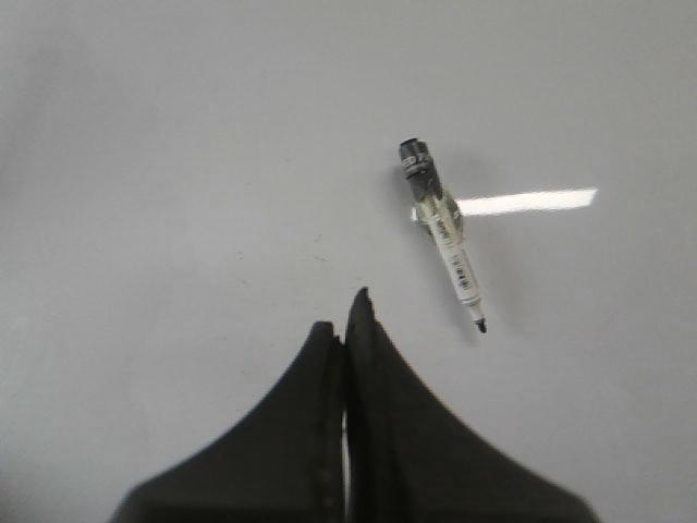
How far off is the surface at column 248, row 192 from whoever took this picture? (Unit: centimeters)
38 centimeters

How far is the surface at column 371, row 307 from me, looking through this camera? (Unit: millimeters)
125 millimeters

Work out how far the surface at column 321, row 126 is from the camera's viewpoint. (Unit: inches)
15 inches

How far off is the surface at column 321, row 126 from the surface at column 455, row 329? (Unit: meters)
0.17 meters

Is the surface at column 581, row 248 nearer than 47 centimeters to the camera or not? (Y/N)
Y

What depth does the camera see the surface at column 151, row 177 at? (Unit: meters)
0.39 meters

